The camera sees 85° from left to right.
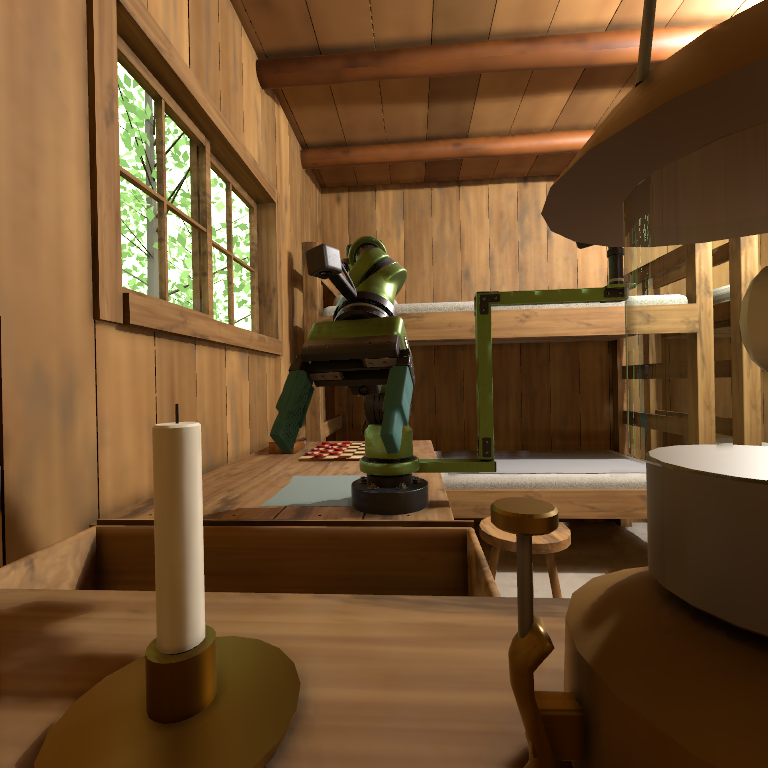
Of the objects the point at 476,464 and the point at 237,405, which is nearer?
the point at 476,464

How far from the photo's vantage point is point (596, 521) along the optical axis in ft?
9.587

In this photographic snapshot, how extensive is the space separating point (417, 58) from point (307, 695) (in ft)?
7.173

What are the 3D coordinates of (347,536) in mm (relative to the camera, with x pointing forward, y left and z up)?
(543, 48, -199)

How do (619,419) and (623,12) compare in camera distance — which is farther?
(619,419)

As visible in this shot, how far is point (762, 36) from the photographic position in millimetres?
107

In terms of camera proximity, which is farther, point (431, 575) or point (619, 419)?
point (619, 419)

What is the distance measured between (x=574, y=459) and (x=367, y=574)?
229.8 cm

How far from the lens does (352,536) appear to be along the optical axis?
542mm

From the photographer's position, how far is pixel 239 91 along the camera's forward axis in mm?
1628

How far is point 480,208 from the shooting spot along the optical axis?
297.4cm

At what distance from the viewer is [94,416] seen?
2.818ft

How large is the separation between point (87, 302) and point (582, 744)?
1.012m

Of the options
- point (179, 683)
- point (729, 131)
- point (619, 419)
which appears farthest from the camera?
point (619, 419)

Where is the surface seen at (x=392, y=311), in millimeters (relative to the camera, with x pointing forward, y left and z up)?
(428, -9, 75)

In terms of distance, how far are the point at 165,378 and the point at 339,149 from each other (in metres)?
1.990

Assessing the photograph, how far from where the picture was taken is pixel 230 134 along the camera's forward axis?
4.931 feet

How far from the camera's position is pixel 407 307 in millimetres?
2146

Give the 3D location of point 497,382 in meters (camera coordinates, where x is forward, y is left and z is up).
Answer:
(2.968, -0.809, 0.011)

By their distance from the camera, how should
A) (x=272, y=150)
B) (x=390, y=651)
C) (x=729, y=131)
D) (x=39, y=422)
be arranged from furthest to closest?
(x=272, y=150)
(x=39, y=422)
(x=390, y=651)
(x=729, y=131)

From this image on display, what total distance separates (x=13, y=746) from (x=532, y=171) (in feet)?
11.061

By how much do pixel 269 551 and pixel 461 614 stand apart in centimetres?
32.9

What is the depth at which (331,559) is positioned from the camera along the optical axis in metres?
0.544
